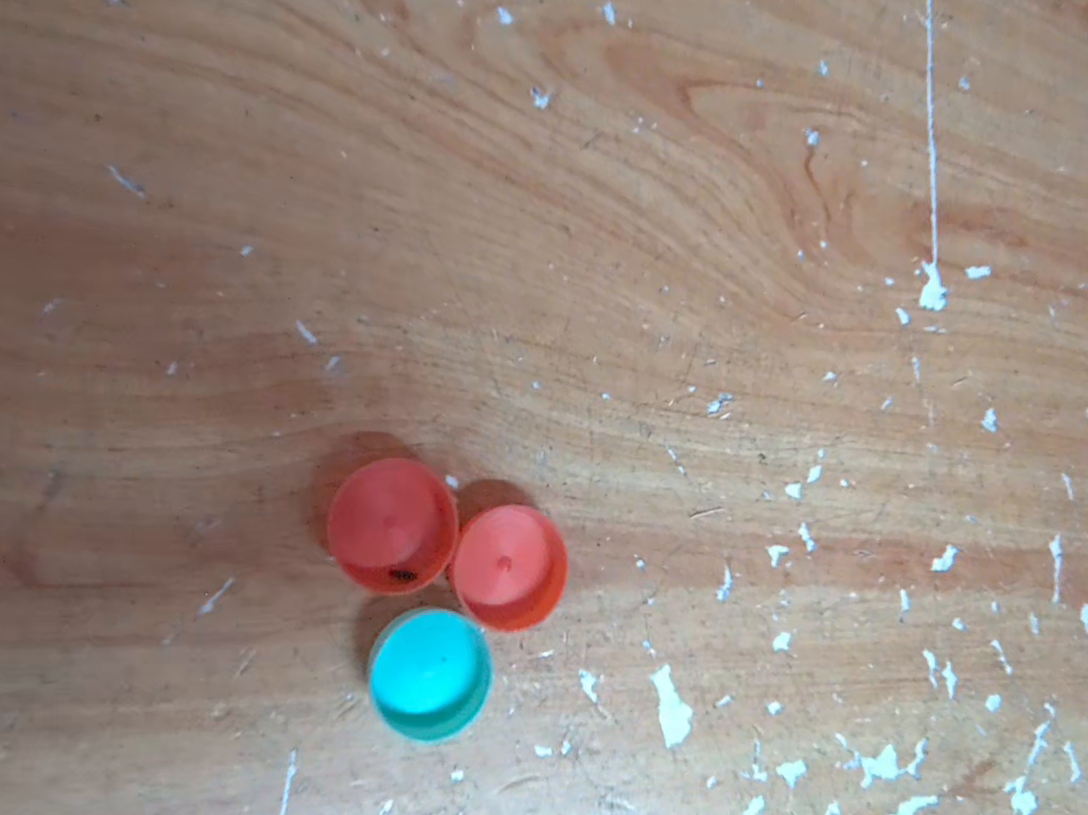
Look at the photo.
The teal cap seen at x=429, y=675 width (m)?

0.027 m

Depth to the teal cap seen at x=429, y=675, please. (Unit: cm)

15.3 cm

